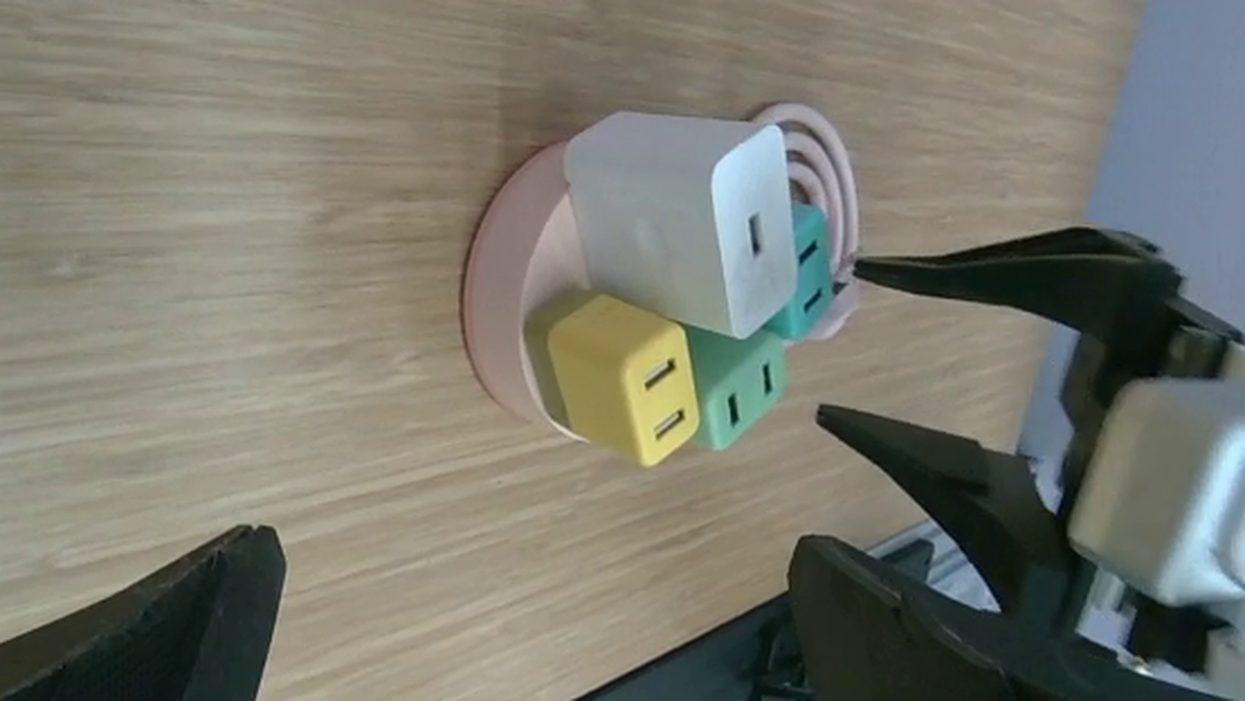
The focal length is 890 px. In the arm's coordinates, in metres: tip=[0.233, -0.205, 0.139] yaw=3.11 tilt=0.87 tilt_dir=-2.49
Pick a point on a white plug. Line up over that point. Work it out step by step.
White plug: pixel (677, 196)
Going straight down, the gripper lands at: (213, 381)
Error right in the image ≈ 0.100 m
Error up in the image ≈ 0.047 m
Image right, in the arm's axes = (cos(yaw), sin(yaw)) = (cos(3.11), sin(3.11)) = (-1.000, 0.032)
Image up, in the arm's axes = (-sin(yaw), cos(yaw)) = (-0.032, -1.000)
Move = error right × image right + error up × image up = 0.100 × (-1.000, 0.032) + 0.047 × (-0.032, -1.000) = (-0.102, -0.044) m
Goal = tip + move = (0.233, -0.205) + (-0.102, -0.044) = (0.131, -0.249) m
Length of the move = √((-0.102)² + (-0.044)²) = 0.111 m
Already lined up (within 0.02 m)? 0.111 ≥ 0.02, so no
